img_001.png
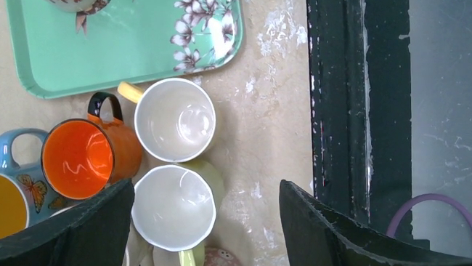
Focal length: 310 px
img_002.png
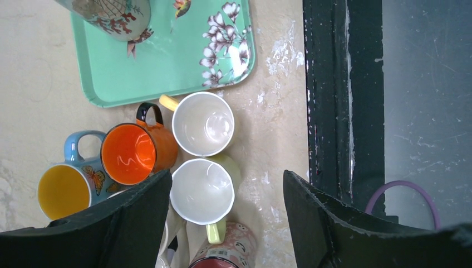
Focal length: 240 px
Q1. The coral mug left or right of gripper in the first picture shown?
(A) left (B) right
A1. A

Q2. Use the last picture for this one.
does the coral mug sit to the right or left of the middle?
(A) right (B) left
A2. B

